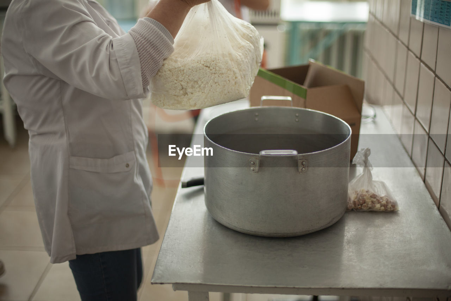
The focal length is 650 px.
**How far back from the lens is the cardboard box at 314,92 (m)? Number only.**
2.01

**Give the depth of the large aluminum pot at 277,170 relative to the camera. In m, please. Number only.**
1.53

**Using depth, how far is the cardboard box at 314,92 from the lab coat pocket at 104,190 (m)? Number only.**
0.71

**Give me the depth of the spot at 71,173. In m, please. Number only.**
1.74

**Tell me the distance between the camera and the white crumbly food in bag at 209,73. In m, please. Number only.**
1.52

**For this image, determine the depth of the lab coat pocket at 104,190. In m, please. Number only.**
1.77

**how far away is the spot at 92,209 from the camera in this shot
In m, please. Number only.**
1.78

